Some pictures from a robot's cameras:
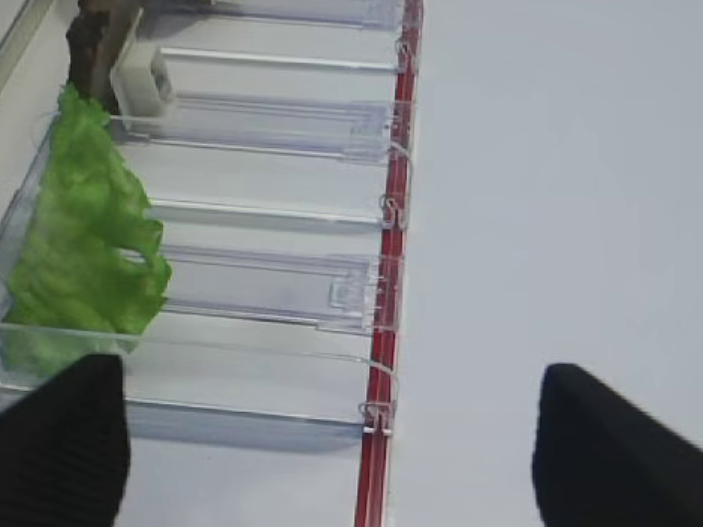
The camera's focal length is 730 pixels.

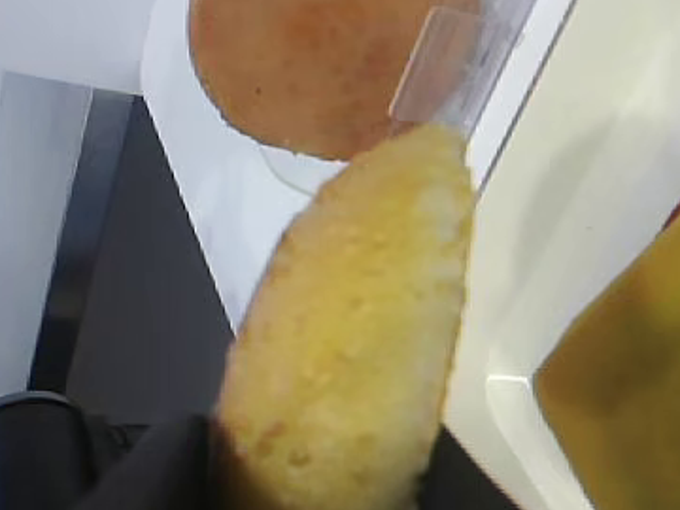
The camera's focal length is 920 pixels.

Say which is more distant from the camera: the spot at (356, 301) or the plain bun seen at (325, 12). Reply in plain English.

My answer is the plain bun seen at (325, 12).

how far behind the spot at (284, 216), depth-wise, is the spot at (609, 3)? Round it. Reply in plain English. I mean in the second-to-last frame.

by 10 cm

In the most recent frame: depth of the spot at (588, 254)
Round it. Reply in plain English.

Roughly 27 cm from the viewpoint.

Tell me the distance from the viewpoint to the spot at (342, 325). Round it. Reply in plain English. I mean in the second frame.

The camera is 11 cm from the spot at (342, 325).

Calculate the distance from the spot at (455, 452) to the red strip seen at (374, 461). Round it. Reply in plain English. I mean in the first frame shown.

Around 3 cm, point to point.

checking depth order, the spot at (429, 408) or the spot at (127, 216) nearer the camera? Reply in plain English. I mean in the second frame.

Closer: the spot at (429, 408)

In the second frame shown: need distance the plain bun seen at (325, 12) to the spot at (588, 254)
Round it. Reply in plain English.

My estimate is 11 cm.

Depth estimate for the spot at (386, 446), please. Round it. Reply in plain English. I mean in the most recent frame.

Looks like 10 cm.

